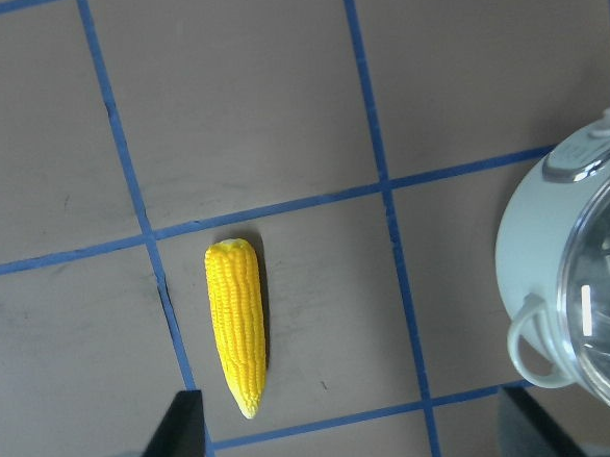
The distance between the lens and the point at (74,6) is 0.445 m.
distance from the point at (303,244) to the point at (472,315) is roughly 0.190 m
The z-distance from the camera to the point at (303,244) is 0.485 m.
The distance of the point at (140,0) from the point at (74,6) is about 0.061 m.
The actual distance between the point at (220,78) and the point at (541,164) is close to 0.298 m.
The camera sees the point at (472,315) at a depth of 0.496 m.
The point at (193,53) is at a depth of 0.451 m.
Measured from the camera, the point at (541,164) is 0.404 m away.
